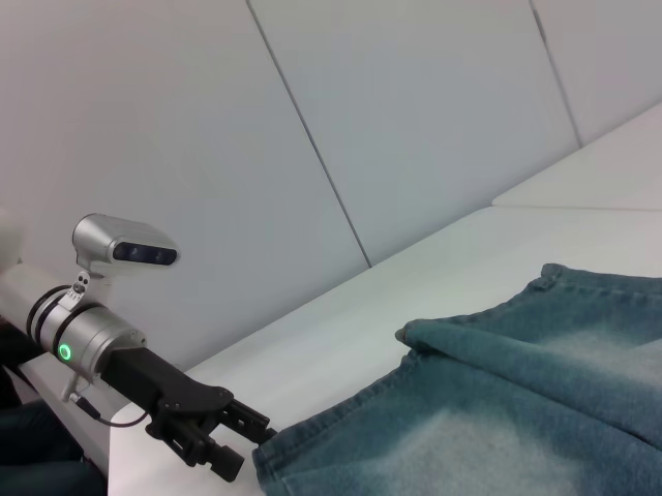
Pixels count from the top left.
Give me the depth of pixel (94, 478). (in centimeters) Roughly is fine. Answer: Around 142 cm.
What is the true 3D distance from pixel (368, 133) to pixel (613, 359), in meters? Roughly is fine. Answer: Around 0.53 m.
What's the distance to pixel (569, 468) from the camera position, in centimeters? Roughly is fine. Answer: Around 33 cm.
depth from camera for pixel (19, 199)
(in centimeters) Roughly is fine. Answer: Around 75 cm.
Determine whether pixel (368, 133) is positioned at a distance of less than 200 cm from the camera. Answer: Yes.
